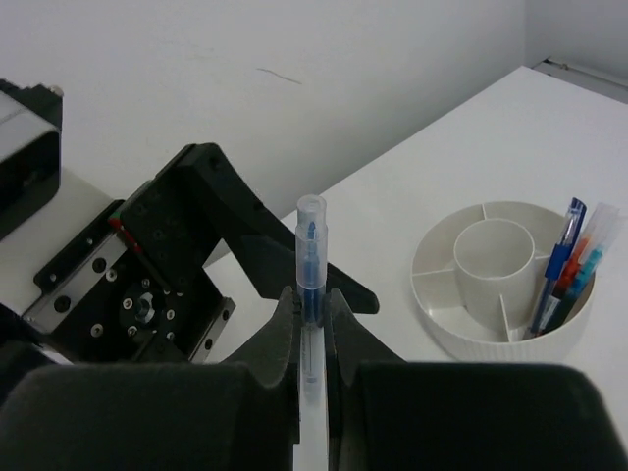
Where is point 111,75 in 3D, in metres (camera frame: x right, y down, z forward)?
(-0.274, -0.216, 0.505)

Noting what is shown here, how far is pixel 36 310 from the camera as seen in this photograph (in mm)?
141

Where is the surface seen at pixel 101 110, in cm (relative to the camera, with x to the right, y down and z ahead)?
(-29.8, -17.6, 52.5)

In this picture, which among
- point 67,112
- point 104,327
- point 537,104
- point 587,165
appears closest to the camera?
point 104,327

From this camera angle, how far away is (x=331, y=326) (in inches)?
4.08

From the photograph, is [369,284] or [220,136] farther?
[220,136]

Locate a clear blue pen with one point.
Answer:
(311, 255)

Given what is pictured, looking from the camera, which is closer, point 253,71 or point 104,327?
point 104,327

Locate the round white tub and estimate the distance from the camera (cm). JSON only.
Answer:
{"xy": [461, 339], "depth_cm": 30.9}

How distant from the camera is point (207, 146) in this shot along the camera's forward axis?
0.187 metres

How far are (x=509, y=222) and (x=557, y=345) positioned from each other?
105 millimetres

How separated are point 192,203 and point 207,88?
0.429 m

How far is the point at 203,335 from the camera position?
0.208 m

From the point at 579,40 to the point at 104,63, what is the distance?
700mm

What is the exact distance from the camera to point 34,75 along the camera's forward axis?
0.476m

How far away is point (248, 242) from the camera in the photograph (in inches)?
7.93

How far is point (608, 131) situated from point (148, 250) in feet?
1.844

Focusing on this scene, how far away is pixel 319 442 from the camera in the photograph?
1.277 ft

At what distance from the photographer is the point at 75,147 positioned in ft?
1.769
